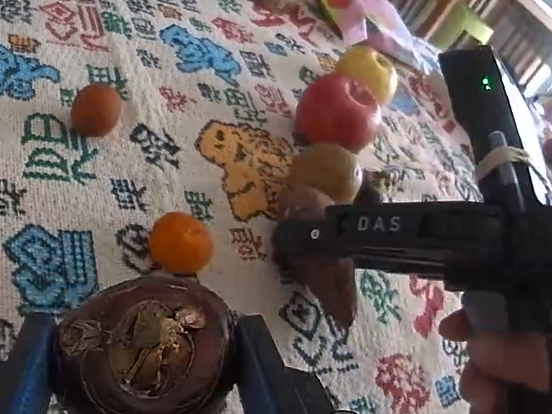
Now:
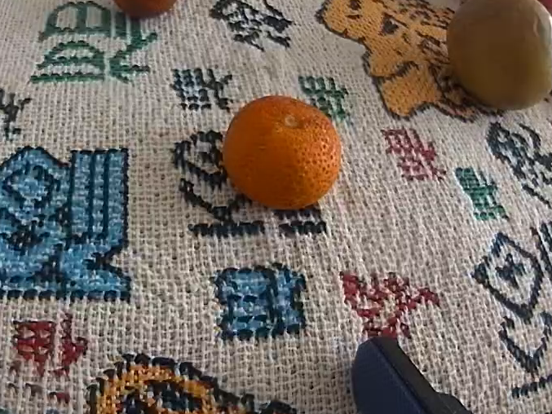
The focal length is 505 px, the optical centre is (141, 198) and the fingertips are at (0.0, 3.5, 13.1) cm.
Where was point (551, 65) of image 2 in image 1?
[350, 195]
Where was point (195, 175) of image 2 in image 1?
[130, 251]
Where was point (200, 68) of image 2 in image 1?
[127, 179]
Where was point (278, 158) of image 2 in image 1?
[182, 250]
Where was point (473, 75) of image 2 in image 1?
[293, 196]
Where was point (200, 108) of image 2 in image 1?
[129, 209]
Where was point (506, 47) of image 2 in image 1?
[317, 184]
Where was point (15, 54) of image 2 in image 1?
[7, 151]
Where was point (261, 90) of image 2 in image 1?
[164, 201]
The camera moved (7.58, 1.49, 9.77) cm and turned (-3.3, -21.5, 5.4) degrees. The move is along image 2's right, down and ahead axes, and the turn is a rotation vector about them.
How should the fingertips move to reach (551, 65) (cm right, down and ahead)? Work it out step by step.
In image 1: (350, 195)
Lens distortion: too large to triangulate
Estimated depth: about 13.8 cm
Right of the camera: about 15.4 cm
Down from the camera: about -5.0 cm
Offset = (right, down, depth) - fingertips = (15.4, -5.0, 13.8) - (0.0, 3.5, 13.1) = (15.4, -8.5, 0.7) cm
Between the fingers? no
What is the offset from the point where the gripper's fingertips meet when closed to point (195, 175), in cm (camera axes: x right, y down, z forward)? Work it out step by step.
In image 1: (130, 251)
Lens distortion: small
With the camera's turn undone = (130, 251) rotated by (3.3, 21.5, -5.4) degrees = (331, 215)
Disparity in x = 331 - 195 = 136 px
Pixels from centre = 331 - 141 = 190 px
Depth = (focal length * move right - pixels from centre * move ahead) / disparity = (505 * 7.58 - 190 * 9.77) / 136 = (3827.9 - 1856.3) / 136 = 1971.6 / 136 = 14.5 cm
Right of the camera = (x - centre x) * depth / focal length = (195 - 141) * 14.5 / 505 = 1.6 cm
Down from the camera = (y - centre y) * depth / focal length = (175 - 198) * 14.5 / 505 = -0.7 cm
Offset = (right, down, depth) - fingertips = (1.6, -0.7, 14.5) - (0.0, 3.5, 13.1) = (1.6, -4.2, 1.4) cm
Between the fingers? no
